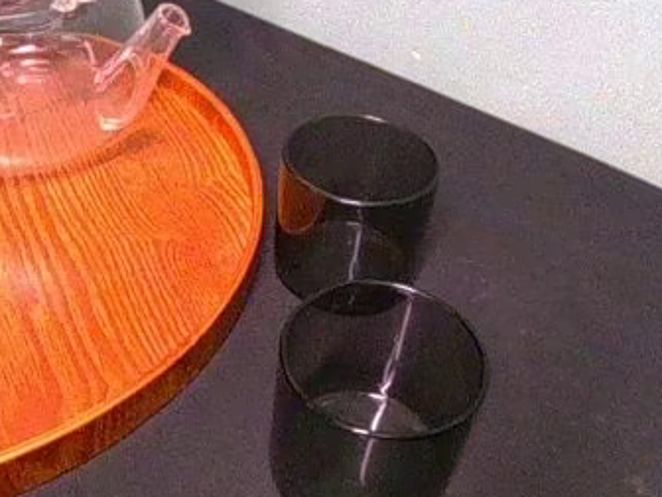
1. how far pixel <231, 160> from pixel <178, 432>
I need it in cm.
I'd say 16.8 cm.
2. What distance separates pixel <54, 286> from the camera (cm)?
Looks like 31.8 cm.
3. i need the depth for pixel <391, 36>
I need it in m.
About 0.504 m from the camera.
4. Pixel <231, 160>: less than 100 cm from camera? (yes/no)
Yes
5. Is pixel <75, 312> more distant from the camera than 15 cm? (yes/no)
Yes
